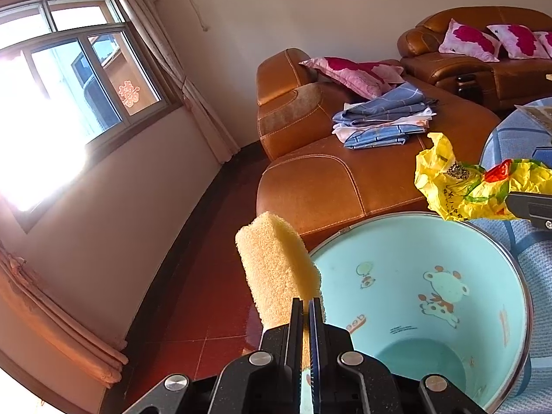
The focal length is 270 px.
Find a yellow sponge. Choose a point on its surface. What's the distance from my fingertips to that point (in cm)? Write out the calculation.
Where the fingertips would meet: pixel (304, 310), depth ≈ 13.1 cm
Yellow sponge: pixel (281, 270), depth ≈ 13.6 cm
Forward = object depth - fingertip depth = 13.6 - 13.1 = 0.5 cm
Right of the fingertips ≈ -1.2 cm
Down from the fingertips ≈ -1.9 cm
Distance = √(forward² + right² + down²) = √(0.5² + (-1.2)² + (-1.9)²) = 2.3 cm
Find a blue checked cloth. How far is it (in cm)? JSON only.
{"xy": [404, 100], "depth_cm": 87.3}
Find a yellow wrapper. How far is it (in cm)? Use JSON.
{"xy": [460, 191], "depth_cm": 15.1}
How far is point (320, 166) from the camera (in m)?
0.90
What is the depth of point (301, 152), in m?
1.04
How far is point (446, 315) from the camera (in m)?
0.30
